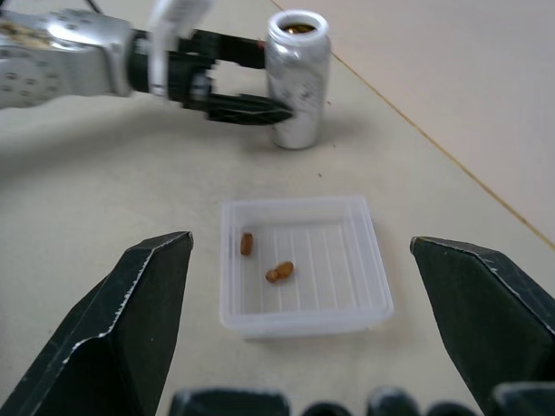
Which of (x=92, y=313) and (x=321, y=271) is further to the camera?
(x=321, y=271)

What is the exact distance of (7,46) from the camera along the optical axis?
261 mm

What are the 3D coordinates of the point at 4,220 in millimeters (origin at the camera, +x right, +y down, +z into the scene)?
(-233, 11, 299)

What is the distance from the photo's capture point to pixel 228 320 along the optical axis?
25.0 cm

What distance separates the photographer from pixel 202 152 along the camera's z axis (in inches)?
13.82

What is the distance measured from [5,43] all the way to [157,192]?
15.5 centimetres

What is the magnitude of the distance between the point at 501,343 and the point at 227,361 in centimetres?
20.1

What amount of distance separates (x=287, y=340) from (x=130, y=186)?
0.196 meters

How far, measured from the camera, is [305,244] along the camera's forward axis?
28.9 cm

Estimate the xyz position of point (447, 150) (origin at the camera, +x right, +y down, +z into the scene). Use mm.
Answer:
(169, -57, 356)

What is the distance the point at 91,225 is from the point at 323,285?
0.652 feet

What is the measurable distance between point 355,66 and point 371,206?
0.706 feet

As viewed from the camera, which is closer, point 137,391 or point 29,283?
point 137,391

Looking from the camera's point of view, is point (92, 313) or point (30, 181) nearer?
point (92, 313)

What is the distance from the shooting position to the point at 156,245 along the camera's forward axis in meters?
0.081

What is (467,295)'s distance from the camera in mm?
77

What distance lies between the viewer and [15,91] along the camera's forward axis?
280 millimetres

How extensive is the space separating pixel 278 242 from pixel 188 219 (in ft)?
0.263

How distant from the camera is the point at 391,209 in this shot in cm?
30.9

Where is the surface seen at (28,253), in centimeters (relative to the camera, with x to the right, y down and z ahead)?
(-20.0, 3.6, 28.2)

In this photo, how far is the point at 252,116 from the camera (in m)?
0.309
